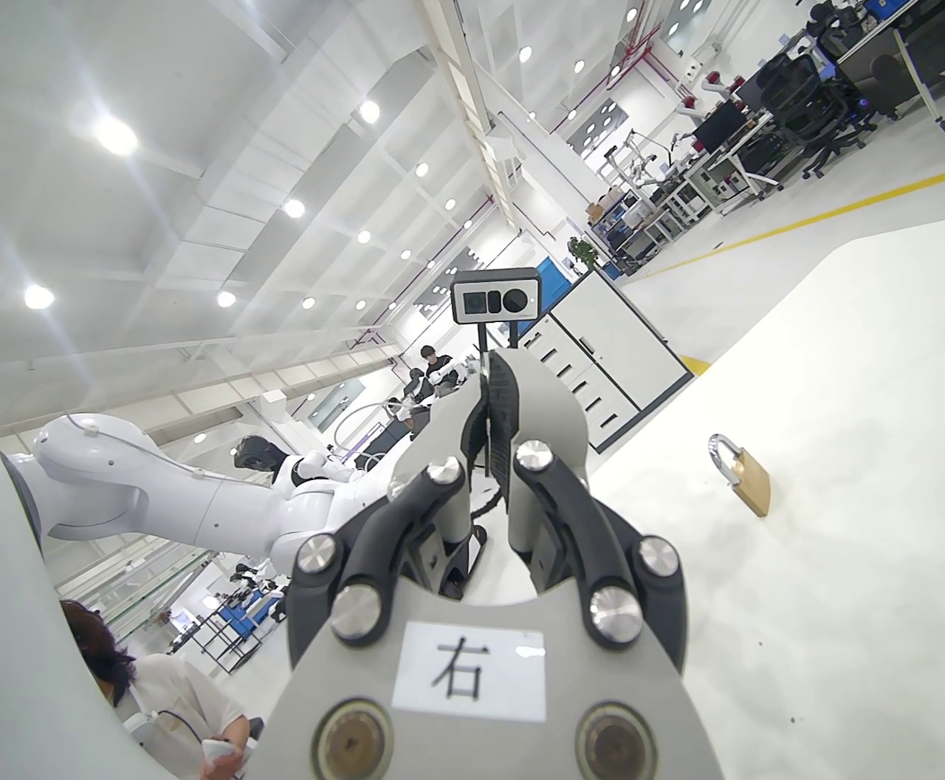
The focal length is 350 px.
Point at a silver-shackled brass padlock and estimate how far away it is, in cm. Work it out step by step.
Pixel: (740, 474)
Endpoints: (709, 438), (769, 502)
Apparent size = √((769 − 709)² + (502 − 438)²) = 88 px
True size ≈ 6.4 cm
Depth = focal length × true size / apparent size = 350 × 6.4 / 88 = 25.5 cm
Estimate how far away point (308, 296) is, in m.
4.802
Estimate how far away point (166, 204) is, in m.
2.545
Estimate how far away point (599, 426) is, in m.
2.383
